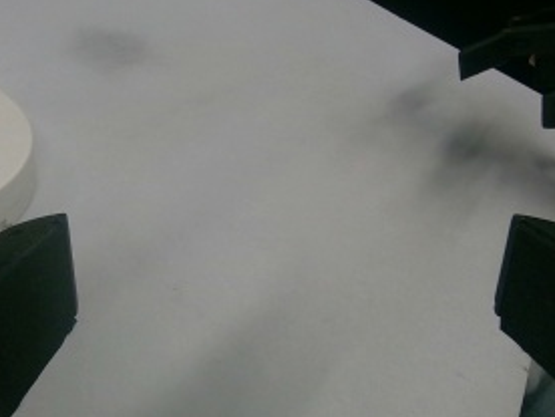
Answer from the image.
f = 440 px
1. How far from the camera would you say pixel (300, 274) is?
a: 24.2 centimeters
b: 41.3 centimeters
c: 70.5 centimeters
a
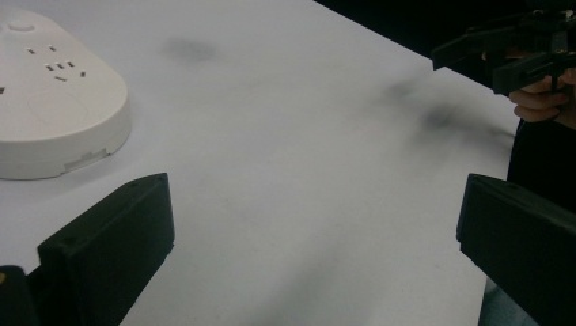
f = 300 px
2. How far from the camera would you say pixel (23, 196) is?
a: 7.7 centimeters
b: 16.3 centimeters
b
